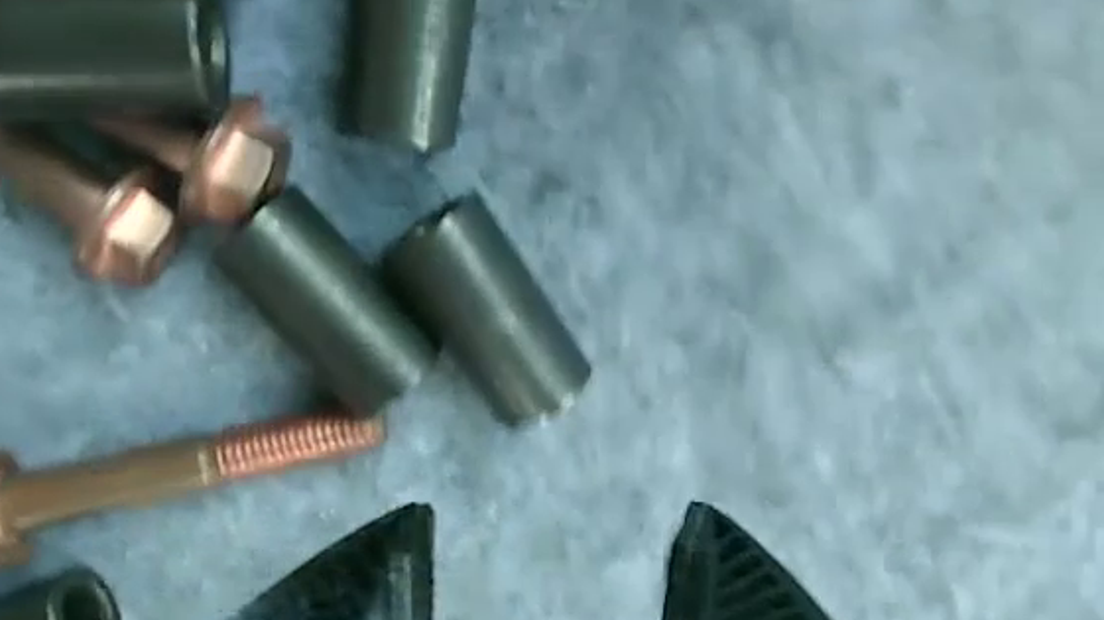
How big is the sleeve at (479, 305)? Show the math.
True size: about 3.5 cm
Edge pixels: (423, 221), (552, 414)
Apparent size = sqrt((552 - 423)^2 + (414 - 221)^2) = 232 px
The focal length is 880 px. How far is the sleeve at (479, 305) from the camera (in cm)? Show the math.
Distance = focal length * true size / apparent size = 880 * 3.5 / 232 = 13.3 cm
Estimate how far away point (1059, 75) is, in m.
0.135
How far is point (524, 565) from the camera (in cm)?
16.1
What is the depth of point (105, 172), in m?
0.131
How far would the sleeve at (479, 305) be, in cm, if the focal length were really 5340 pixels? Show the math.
Distance = focal length * true size / apparent size = 5340 * 3.5 / 232 = 80.6 cm
